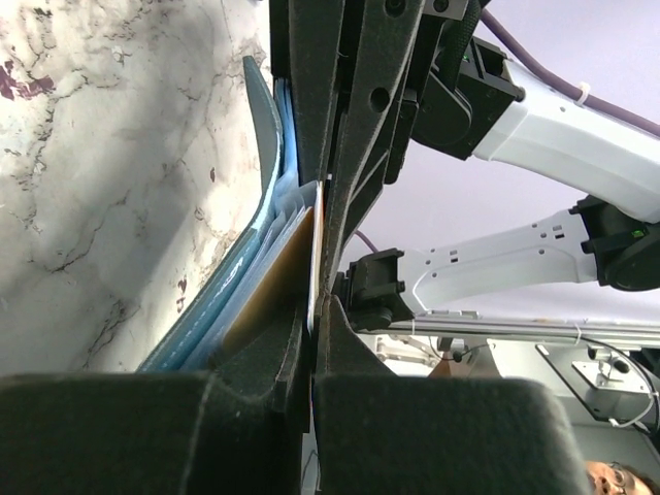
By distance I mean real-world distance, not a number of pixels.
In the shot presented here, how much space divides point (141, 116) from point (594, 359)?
0.981 m

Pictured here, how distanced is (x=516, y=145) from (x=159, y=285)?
0.825 ft

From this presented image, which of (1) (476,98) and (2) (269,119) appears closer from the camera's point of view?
(2) (269,119)

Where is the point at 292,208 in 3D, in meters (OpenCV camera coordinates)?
(-0.014, -0.014, 0.134)

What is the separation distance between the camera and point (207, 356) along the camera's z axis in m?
0.096

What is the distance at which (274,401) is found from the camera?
0.056m

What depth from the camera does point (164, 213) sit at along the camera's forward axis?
21.3cm

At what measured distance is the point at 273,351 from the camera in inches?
3.55

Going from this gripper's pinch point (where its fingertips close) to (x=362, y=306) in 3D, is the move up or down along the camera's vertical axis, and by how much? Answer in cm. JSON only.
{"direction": "down", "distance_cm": 4.5}

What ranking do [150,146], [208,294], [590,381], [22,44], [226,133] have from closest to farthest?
[208,294] → [22,44] → [150,146] → [226,133] → [590,381]

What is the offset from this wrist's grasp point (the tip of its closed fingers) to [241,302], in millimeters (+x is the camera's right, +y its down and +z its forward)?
(-17, -6, -43)

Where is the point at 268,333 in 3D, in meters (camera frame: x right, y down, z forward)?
(-0.016, 0.020, 0.101)

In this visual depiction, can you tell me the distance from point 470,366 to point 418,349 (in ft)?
1.672

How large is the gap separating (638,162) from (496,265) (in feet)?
0.519

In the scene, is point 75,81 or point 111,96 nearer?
point 75,81

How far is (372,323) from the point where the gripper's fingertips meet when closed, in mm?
337

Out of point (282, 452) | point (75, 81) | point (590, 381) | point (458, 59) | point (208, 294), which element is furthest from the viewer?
point (590, 381)

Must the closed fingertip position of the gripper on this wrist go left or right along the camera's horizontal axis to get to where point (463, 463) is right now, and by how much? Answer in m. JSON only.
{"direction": "right", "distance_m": 0.016}

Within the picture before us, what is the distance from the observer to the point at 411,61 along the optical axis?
0.186 metres

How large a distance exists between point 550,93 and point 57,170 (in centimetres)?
29.6

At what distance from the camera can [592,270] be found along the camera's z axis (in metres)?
0.382

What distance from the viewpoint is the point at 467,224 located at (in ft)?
2.573

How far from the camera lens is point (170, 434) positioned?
31 millimetres

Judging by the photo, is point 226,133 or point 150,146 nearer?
point 150,146

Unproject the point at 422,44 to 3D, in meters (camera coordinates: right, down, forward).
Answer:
(0.040, -0.093, 0.180)

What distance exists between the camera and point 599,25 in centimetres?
59.4

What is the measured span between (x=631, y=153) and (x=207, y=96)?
30.0 centimetres
